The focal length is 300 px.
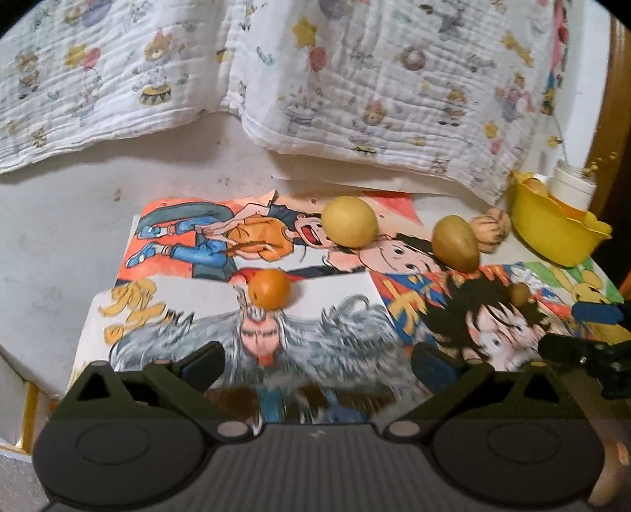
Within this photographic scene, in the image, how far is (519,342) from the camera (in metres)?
0.239

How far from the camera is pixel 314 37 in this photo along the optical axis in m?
0.206

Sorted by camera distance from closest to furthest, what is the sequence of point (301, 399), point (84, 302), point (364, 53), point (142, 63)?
point (301, 399), point (142, 63), point (364, 53), point (84, 302)

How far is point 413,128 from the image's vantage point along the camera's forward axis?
0.327 m

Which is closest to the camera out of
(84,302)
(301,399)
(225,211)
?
(301,399)

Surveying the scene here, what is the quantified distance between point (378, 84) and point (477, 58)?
16.3 cm

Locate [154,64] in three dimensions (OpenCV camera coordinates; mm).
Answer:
(-163, -207, 198)

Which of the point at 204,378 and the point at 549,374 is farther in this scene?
the point at 204,378

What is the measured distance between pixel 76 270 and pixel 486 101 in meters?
0.666

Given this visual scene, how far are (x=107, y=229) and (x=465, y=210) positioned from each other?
56.9 cm

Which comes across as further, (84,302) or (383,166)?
(84,302)

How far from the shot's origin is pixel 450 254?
0.309 m

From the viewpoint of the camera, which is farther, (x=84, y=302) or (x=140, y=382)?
(x=84, y=302)

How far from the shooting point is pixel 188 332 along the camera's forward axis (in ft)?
0.645

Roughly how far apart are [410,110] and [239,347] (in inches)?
12.84

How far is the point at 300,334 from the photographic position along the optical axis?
221mm

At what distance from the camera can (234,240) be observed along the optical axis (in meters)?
0.297

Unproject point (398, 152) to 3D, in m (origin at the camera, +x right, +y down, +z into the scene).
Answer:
(0.102, -0.155, 0.342)

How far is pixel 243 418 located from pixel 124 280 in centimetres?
17.3

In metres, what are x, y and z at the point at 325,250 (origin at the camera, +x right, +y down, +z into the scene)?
(0.007, -0.025, 0.318)

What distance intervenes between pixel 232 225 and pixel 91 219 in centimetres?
21.7

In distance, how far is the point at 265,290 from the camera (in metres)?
0.223

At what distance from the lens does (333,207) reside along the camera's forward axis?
1.000ft
